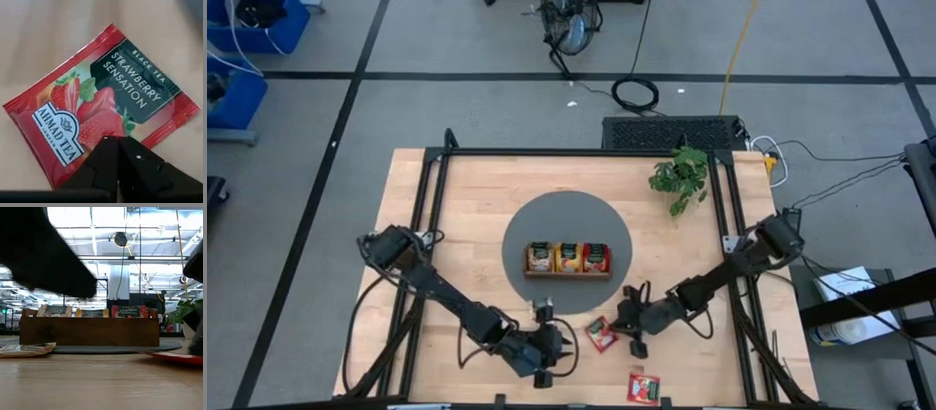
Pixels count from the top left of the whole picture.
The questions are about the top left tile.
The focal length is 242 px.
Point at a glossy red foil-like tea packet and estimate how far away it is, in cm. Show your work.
Position in the image: (100, 117)
Endpoints: (36, 158), (157, 67)
Size in pixels = √((157 - 36)² + (158 - 67)²) = 151 px
Actual size ≈ 7.3 cm
Depth = focal length × actual size / size in pixels = 242 × 7.3 / 151 = 11.7 cm
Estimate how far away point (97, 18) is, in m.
0.158
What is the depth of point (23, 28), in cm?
17.5
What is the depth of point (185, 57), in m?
0.125
